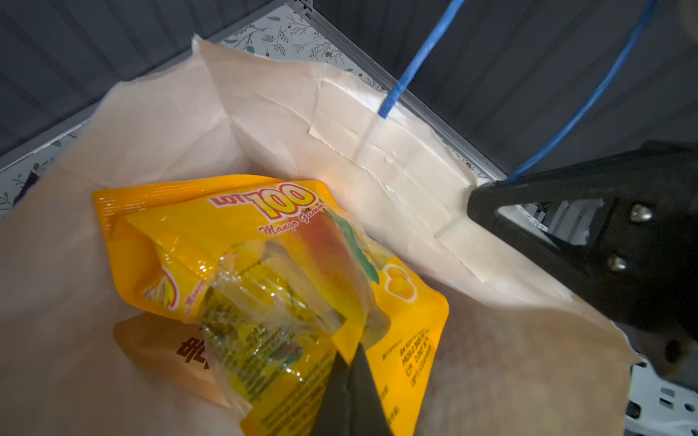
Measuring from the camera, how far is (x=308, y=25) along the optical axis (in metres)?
0.530

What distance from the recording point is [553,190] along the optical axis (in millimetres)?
115

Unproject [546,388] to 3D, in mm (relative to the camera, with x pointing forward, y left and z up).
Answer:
(147, -119, -96)

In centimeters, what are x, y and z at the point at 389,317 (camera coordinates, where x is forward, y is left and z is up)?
(11.7, -1.9, -4.4)

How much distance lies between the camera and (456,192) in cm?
14.2

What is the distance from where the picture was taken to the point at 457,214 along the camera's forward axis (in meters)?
0.148

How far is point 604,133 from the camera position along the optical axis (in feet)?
1.246

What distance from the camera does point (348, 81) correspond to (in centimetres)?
13.3

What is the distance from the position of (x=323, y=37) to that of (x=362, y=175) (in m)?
0.494

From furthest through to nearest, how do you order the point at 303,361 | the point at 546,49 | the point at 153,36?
1. the point at 153,36
2. the point at 546,49
3. the point at 303,361

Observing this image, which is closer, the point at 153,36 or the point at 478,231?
the point at 478,231

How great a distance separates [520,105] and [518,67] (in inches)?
2.44

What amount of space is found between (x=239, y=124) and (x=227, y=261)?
0.315 feet

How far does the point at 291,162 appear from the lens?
0.602ft

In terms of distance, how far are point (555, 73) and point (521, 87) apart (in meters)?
0.048

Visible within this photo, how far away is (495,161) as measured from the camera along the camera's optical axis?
1.778 ft

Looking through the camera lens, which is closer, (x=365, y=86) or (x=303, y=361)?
(x=303, y=361)

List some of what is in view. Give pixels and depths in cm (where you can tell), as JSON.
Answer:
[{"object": "pale-orange pouch", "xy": [162, 347]}, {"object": "yellow mango gummy packet", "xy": [264, 241], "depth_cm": 11.7}]
